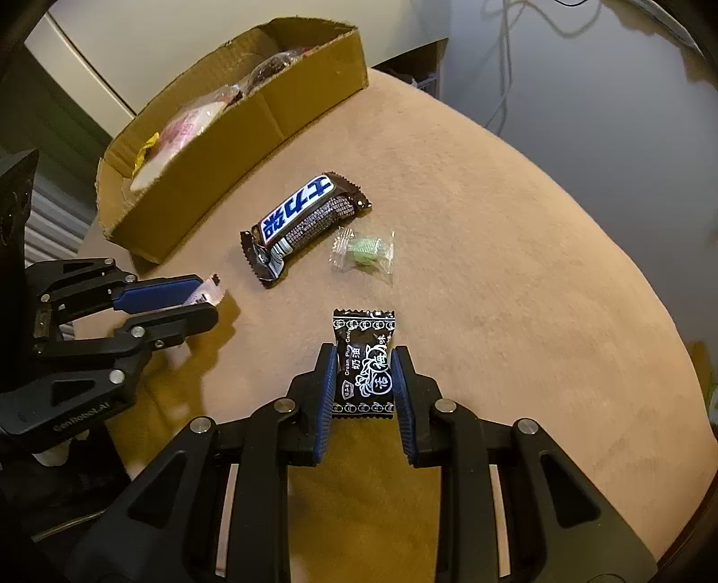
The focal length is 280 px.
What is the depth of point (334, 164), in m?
0.181
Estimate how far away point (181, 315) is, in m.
0.123
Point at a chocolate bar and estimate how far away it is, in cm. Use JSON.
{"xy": [305, 224], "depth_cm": 15.4}
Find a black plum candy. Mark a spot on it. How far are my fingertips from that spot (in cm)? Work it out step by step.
Where the fingertips would meet: pixel (363, 359), depth ≈ 12.9 cm
Black plum candy: pixel (365, 363), depth ≈ 11.9 cm
Ahead = object depth − fingertip depth = 11.9 − 12.9 = -1.0 cm
Right of the fingertips ≈ 0.1 cm
Down from the fingertips ≈ -0.1 cm
Distance = √(ahead² + right² + down²) = √((-1.0)² + 0.1² + (-0.1)²) = 1.0 cm
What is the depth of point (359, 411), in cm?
11.4
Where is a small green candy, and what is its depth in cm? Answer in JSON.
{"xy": [364, 251], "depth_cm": 15.8}
